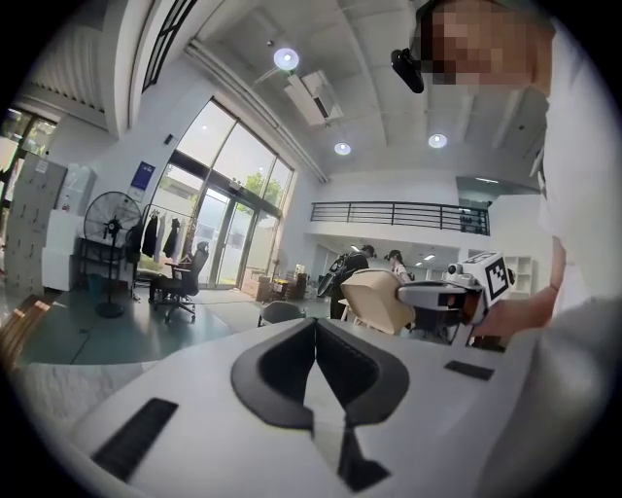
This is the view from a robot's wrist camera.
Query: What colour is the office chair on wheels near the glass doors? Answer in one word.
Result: Black
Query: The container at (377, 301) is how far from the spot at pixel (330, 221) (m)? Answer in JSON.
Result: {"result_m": 4.93}
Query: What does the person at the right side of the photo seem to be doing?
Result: They seem to be operating a hand-held gripper device over a table.
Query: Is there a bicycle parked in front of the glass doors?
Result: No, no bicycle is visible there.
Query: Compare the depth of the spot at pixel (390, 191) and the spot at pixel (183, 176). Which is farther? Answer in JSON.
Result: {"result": "spot at pixel (390, 191)"}
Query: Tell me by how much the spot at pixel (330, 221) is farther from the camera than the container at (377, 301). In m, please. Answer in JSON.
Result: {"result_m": 4.80}
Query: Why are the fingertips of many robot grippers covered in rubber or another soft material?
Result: The soft material adds grip and helps avoid damaging the objects being held.
